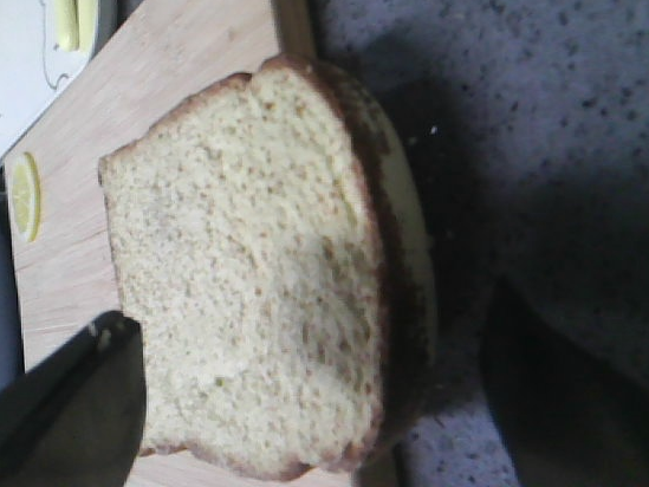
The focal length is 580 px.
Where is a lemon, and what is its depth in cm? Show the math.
Location: (25, 182)
Edge pixels: (24, 153), (24, 239)
Size in the image = 239 - 153 = 86 px
True size: about 5.7 cm
Distance = focal length * true size / size in the image = 580 * 5.7 / 86 = 38.4 cm
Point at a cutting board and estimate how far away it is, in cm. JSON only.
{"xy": [227, 8], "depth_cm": 19.8}
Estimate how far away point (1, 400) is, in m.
0.082
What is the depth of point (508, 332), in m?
0.100
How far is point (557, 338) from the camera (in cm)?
9.5
